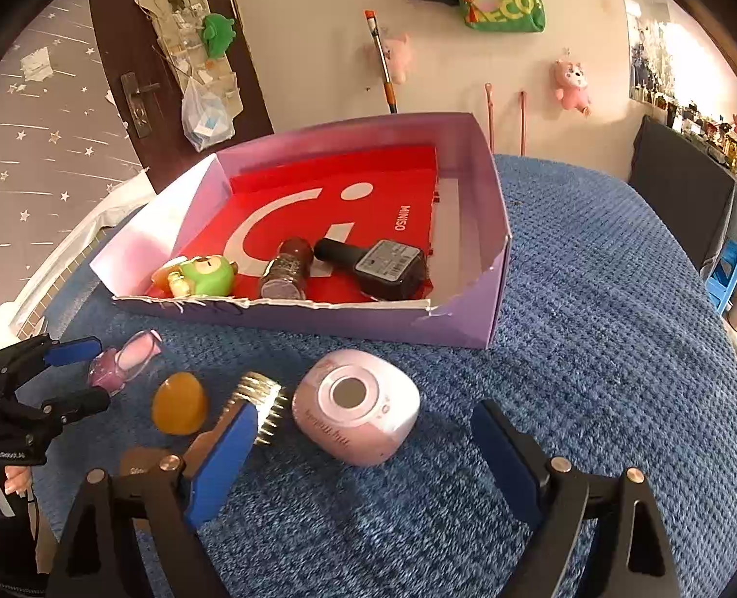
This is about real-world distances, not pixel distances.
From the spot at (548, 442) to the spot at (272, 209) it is 31 cm.
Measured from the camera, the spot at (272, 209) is 29 cm away.
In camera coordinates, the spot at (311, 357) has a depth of 15 cm.
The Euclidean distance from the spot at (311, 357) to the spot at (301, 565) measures 11 cm.
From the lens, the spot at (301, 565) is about 8 cm away.
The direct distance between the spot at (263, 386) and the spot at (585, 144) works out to 151 cm.
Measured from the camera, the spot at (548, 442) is 10 cm away.
